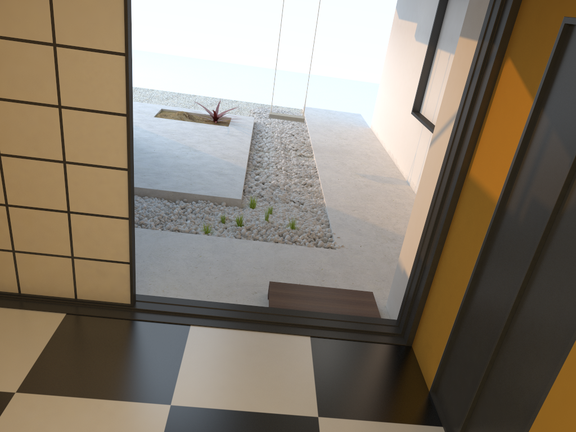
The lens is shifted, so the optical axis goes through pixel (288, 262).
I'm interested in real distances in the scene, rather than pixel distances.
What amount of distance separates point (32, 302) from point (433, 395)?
2.17 metres

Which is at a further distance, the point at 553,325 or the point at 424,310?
the point at 424,310

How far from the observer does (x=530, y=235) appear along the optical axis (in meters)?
1.79

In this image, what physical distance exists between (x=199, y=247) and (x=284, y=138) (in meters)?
3.65

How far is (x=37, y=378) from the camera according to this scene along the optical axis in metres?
2.23

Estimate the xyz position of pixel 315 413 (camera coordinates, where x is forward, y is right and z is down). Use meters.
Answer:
(2.27, 0.13, 0.69)

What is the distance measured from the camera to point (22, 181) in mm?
2416

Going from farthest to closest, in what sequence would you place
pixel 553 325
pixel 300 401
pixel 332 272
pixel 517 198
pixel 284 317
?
1. pixel 332 272
2. pixel 284 317
3. pixel 300 401
4. pixel 517 198
5. pixel 553 325

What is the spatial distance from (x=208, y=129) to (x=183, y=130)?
0.36 m

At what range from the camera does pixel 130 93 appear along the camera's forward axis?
2.24 m

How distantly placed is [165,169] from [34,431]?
345 cm

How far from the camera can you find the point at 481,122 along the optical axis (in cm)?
222

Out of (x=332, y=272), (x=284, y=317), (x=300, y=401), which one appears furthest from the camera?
(x=332, y=272)

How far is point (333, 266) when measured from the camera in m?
3.81

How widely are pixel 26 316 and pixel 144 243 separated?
124 cm

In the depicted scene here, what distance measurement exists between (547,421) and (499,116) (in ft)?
4.01

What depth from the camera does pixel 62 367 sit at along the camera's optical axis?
231 cm

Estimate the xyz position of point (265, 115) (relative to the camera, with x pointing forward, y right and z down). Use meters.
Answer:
(8.08, -0.37, -2.41)

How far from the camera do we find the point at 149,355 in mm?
2461

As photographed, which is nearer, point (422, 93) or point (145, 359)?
point (145, 359)

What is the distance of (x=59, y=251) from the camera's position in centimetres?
260

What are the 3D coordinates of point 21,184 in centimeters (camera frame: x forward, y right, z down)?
(242, -130, -38)

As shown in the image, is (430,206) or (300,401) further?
(430,206)
